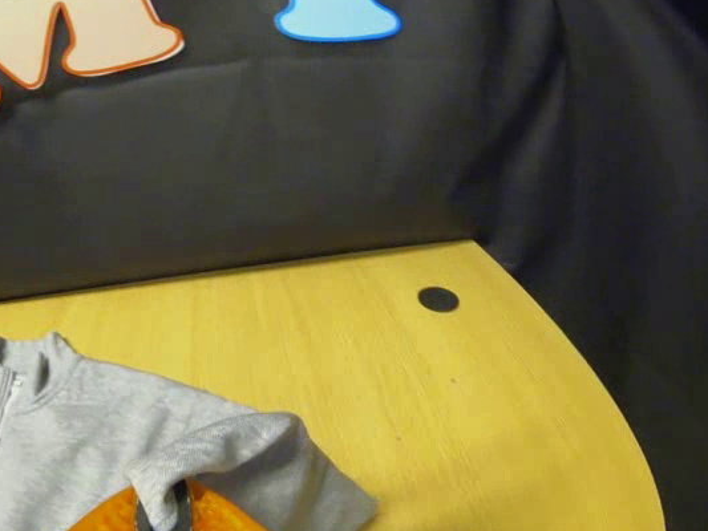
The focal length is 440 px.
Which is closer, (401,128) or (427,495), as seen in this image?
(427,495)

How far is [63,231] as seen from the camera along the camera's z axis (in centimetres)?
48.7

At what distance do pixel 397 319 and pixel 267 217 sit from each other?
0.229m

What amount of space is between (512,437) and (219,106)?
1.696 ft

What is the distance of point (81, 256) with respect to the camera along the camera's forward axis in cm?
51.3

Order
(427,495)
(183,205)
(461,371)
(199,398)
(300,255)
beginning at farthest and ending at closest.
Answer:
(300,255)
(183,205)
(461,371)
(199,398)
(427,495)

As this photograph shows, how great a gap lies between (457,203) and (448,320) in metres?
0.224

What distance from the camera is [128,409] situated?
33.9cm

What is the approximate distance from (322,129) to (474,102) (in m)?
0.241

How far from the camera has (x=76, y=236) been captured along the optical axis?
49.7 centimetres

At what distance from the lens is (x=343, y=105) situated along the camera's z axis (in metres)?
0.526

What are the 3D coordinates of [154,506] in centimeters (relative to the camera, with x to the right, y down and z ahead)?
(-5.3, 8.3, 9.9)

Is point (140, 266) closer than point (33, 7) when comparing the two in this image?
No

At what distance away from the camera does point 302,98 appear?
509mm

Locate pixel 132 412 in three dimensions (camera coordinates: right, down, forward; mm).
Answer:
(-199, 158, 337)

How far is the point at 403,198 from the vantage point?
0.609 metres

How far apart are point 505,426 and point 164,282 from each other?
0.491 m

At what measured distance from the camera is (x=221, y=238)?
56.4 centimetres

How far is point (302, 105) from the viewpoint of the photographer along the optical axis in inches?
20.19

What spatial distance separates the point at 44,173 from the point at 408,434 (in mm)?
554

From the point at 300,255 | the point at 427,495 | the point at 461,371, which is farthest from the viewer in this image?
the point at 300,255

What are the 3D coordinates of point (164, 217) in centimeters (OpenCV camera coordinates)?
(-24.8, -7.8, 52.7)

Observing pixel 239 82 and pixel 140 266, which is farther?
pixel 140 266
